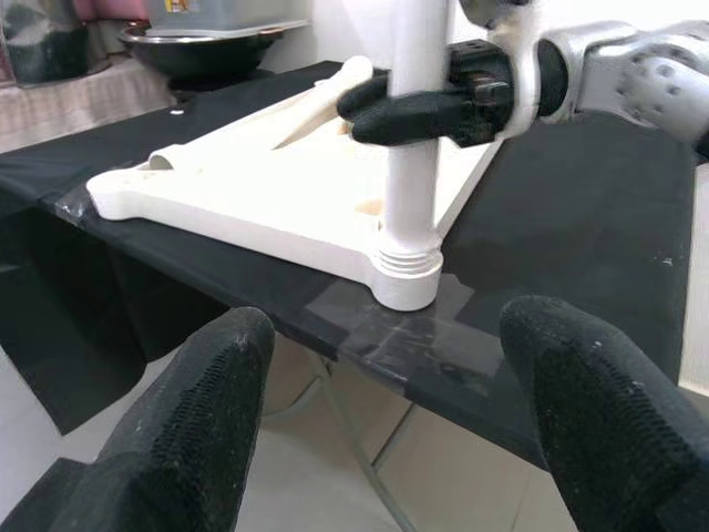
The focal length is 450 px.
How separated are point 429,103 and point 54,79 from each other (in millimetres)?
1010

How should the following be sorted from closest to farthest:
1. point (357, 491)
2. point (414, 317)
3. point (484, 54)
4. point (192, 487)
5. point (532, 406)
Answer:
point (192, 487)
point (532, 406)
point (484, 54)
point (414, 317)
point (357, 491)

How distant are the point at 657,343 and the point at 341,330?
23.0cm

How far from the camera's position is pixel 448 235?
0.448 meters

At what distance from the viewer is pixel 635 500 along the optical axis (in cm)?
6.2

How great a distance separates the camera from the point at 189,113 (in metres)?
0.768

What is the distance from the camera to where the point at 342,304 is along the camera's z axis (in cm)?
36.3

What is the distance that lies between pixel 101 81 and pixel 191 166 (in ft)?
2.374

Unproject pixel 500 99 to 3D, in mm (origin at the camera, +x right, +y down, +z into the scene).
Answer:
(85, -98, 271)

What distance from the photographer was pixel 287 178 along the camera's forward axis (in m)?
0.515

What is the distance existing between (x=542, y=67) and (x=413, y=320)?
19.5 cm

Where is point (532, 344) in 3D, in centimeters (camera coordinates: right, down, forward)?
(3.3, 1.6, 8.6)

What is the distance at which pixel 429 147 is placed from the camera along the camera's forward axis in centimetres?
28.1

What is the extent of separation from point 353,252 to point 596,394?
0.962ft

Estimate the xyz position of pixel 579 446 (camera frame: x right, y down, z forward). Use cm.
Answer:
(3.6, 3.0, 7.4)

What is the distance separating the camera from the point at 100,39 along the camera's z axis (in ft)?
3.547

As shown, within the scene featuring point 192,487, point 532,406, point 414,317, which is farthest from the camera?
point 414,317

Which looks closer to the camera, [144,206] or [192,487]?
[192,487]

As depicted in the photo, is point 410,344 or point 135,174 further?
point 135,174

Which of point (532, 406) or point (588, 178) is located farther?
point (588, 178)

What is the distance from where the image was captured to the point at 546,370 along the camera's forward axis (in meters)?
0.081

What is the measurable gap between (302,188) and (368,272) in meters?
0.178

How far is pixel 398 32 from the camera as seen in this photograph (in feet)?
0.814
